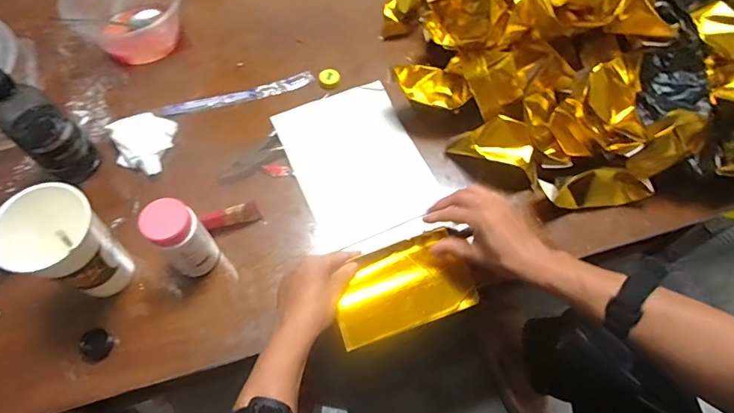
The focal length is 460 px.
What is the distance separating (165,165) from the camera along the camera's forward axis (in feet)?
1.974

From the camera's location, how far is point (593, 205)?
1.890 ft

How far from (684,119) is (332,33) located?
0.492 meters

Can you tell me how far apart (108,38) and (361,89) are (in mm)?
368

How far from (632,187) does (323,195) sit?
1.280ft

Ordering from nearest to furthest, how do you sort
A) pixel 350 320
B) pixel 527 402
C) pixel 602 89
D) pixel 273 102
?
pixel 350 320 < pixel 602 89 < pixel 273 102 < pixel 527 402

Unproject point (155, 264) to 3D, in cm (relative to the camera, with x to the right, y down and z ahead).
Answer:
(-24.9, 6.8, 53.7)

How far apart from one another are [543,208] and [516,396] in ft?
1.513

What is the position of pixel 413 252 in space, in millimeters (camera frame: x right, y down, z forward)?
(55, 55, 539)

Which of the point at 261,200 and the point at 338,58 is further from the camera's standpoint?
the point at 338,58

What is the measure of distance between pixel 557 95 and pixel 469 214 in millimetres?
235

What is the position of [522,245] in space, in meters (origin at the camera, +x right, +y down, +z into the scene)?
(0.156, 0.039, 0.458)

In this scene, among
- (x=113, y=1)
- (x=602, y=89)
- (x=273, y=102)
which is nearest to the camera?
(x=602, y=89)

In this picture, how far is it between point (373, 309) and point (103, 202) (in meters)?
0.374

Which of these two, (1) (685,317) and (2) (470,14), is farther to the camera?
(2) (470,14)

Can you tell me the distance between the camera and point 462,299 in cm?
52.3

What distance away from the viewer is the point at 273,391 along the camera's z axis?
0.379 meters

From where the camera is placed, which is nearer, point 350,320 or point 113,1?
point 350,320

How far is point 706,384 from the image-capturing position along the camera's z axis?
36.6 centimetres

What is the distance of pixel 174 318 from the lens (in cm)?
51.4

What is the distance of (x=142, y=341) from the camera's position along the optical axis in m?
0.499

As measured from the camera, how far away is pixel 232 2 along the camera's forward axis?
0.746 meters

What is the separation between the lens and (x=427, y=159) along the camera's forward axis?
2.012 feet
